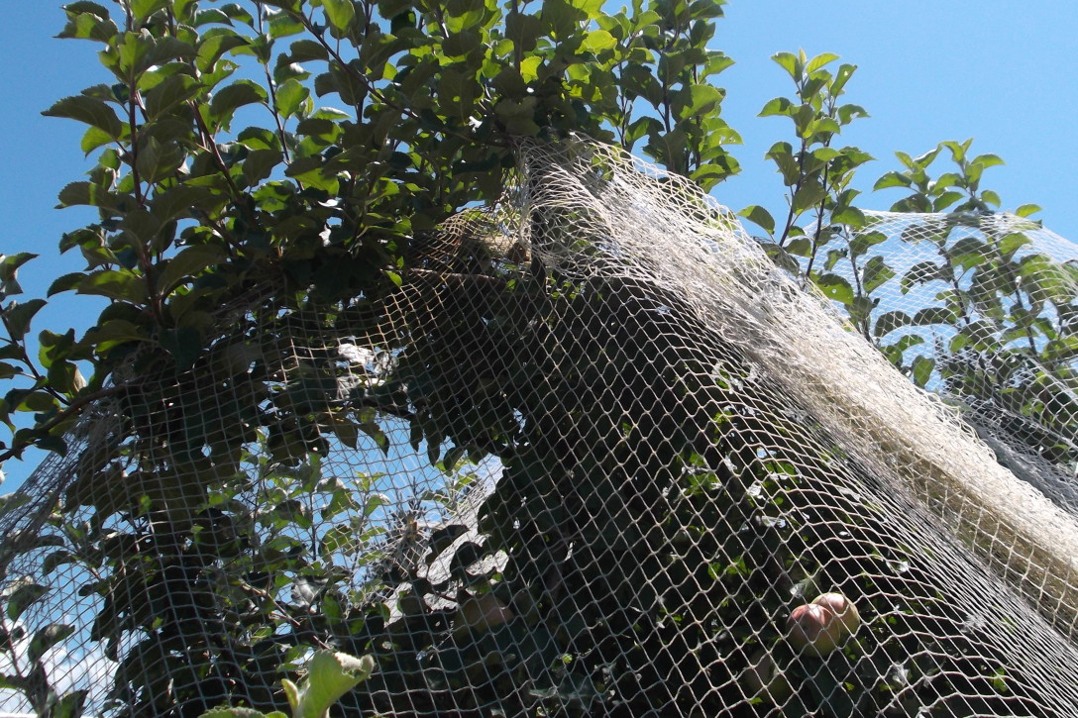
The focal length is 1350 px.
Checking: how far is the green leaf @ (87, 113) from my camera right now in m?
1.46 m.
